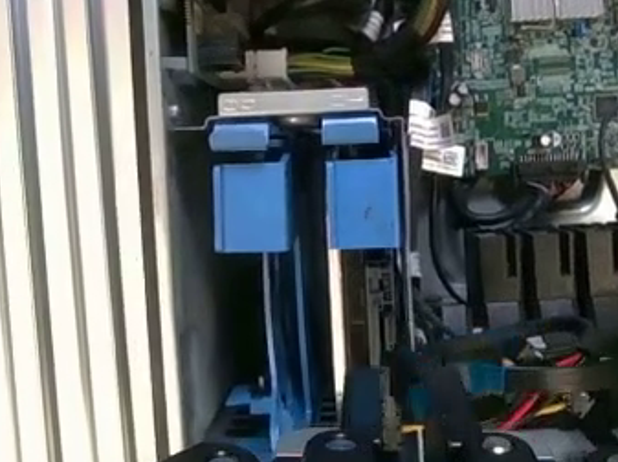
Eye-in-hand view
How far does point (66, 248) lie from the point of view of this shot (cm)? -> 38.9 cm
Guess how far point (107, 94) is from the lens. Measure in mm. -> 379 mm
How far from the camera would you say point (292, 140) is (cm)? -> 22.8 cm
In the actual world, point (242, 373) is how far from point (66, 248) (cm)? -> 15.6 cm
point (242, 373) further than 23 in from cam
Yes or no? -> no
